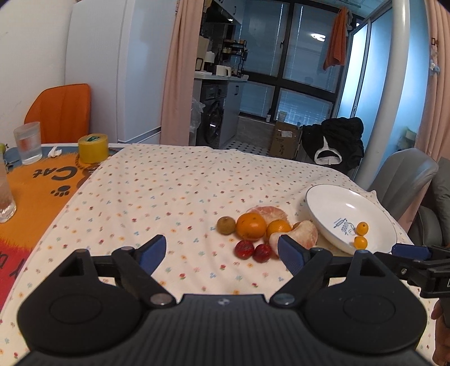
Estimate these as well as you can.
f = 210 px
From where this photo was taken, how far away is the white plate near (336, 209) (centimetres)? Approx. 39.1 centimetres
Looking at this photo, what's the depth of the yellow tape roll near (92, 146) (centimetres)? Approx. 40.7 centimetres
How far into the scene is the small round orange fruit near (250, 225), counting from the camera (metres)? Approx. 0.282 metres
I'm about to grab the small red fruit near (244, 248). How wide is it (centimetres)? Approx. 2.5 centimetres
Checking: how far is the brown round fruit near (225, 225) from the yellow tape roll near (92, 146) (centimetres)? Approx. 35.5 centimetres
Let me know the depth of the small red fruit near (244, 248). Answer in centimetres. Approx. 26.3 centimetres
